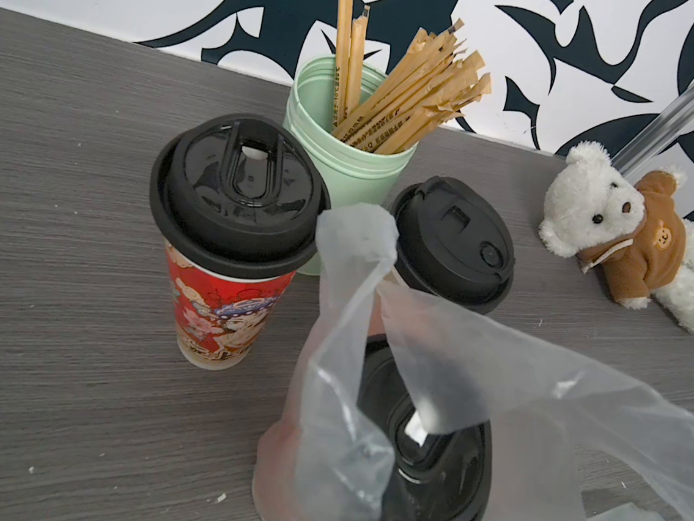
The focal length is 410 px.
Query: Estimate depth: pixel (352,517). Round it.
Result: approx. 3 in
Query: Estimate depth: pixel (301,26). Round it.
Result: approx. 21 in
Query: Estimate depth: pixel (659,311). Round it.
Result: approx. 23 in
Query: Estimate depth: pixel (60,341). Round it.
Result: approx. 12 in
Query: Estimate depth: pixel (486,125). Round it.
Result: approx. 27 in
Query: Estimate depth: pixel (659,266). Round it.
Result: approx. 21 in
